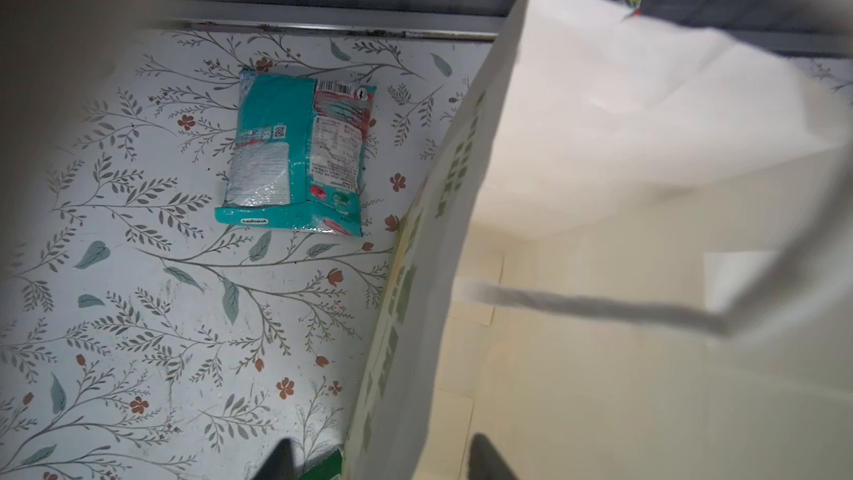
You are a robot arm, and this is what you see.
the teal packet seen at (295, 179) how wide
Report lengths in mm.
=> approx. 115 mm
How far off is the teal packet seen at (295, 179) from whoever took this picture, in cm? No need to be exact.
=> approx. 31 cm
